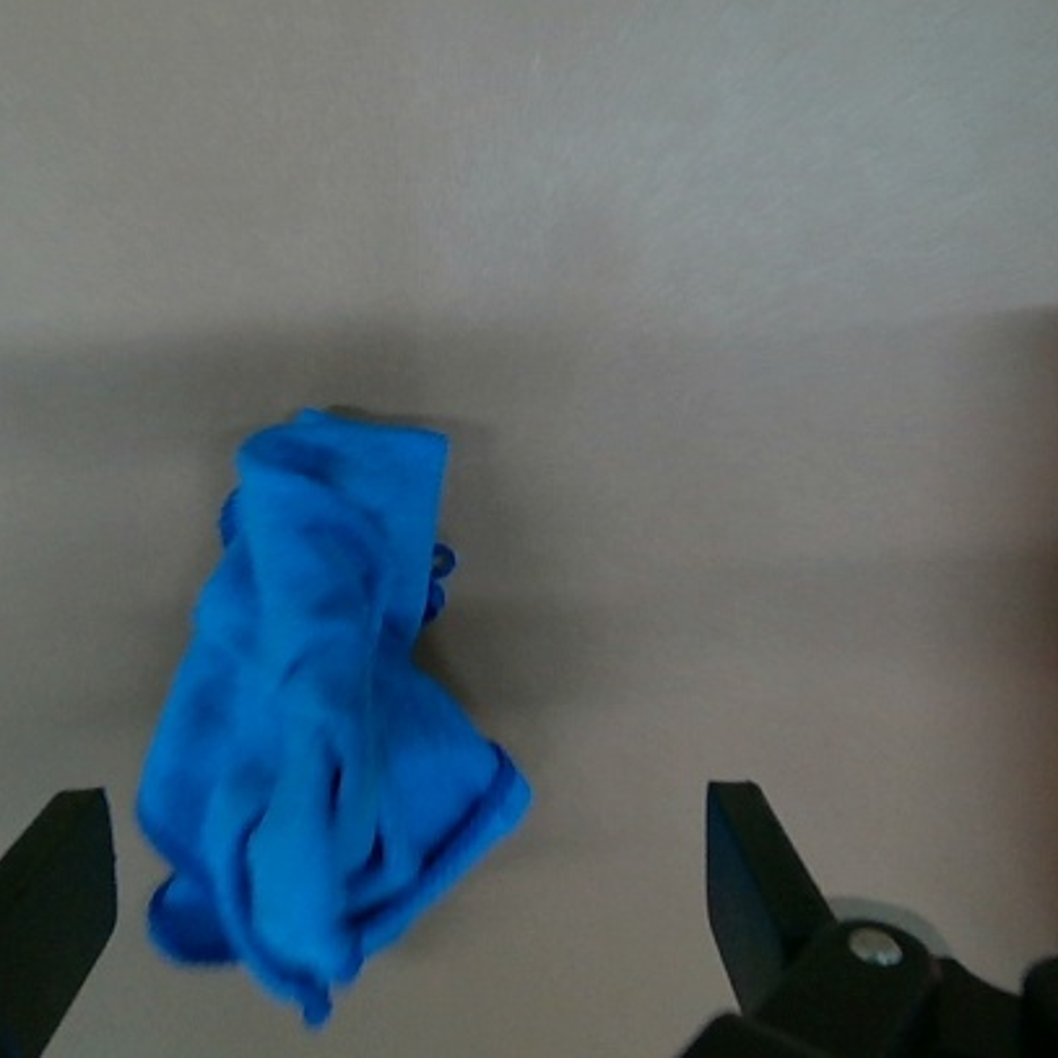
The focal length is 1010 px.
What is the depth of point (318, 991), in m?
0.245
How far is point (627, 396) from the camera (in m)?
0.274
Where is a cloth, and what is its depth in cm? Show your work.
Position in the image: (321, 705)
Edges: (272, 997), (442, 434)
Span in pixels = √((442 − 272)² + (997 − 434)²) = 588 px
True span ≈ 14.1 cm
Distance from the camera = focal length × true span / span in pixels = 1010 × 14.1 / 588 = 24.2 cm
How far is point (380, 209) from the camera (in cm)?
26.7
